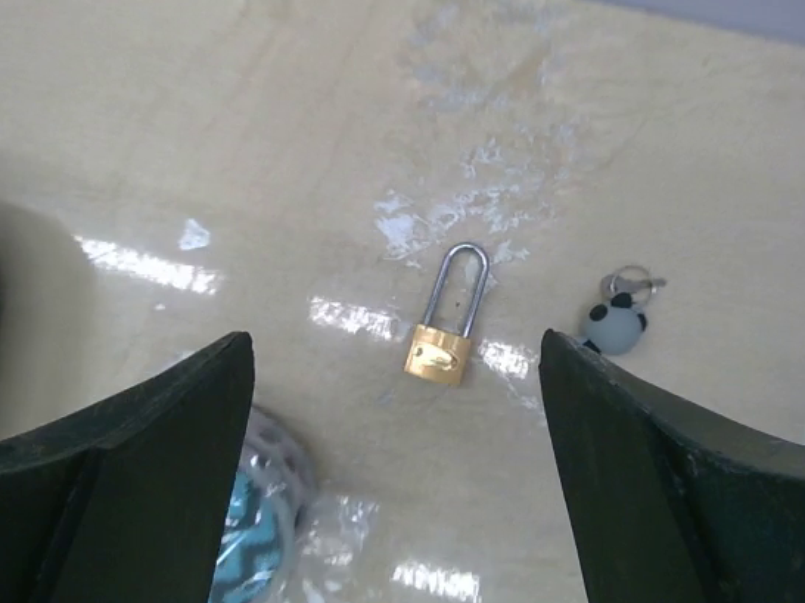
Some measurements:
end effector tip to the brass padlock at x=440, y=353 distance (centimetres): 15
